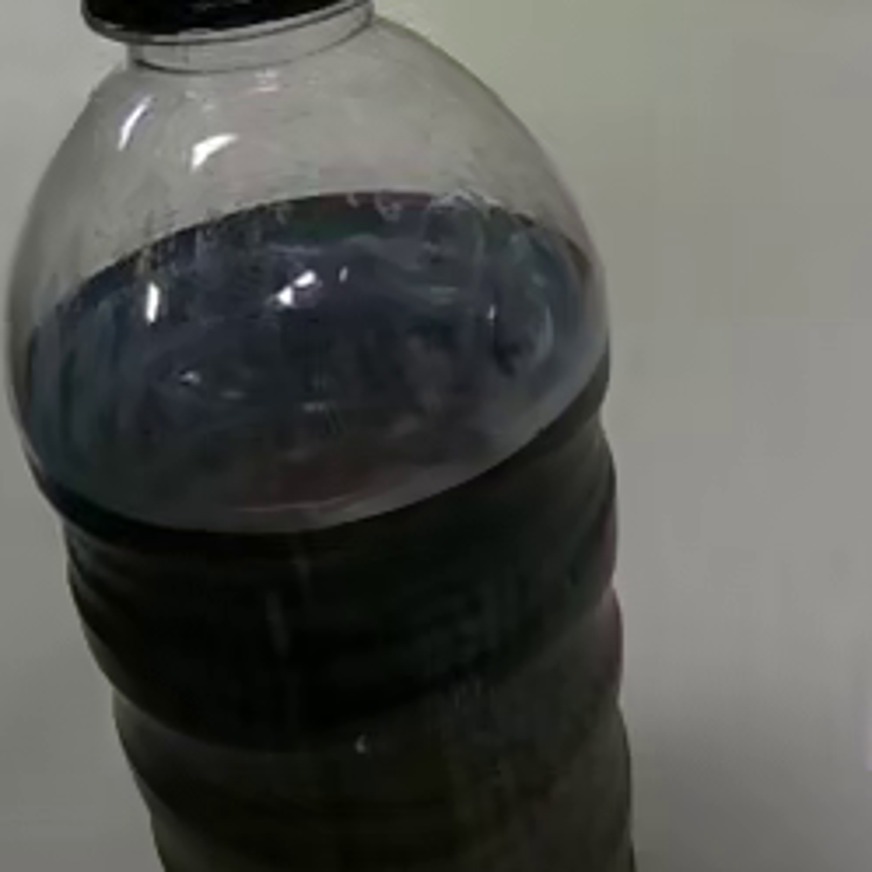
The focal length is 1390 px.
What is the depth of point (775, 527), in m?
0.30
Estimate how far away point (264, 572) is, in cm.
13.4
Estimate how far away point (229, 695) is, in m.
0.14
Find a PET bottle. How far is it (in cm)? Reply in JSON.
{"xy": [330, 534], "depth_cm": 13.2}
